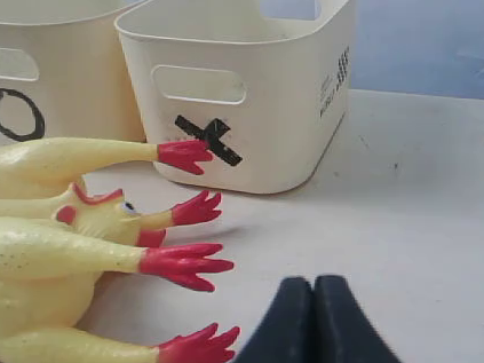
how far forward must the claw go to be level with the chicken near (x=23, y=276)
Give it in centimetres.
That'd be 16.5 centimetres.
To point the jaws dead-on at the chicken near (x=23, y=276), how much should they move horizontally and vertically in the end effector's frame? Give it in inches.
Shift 6.0 inches to the left and 3.5 inches down.
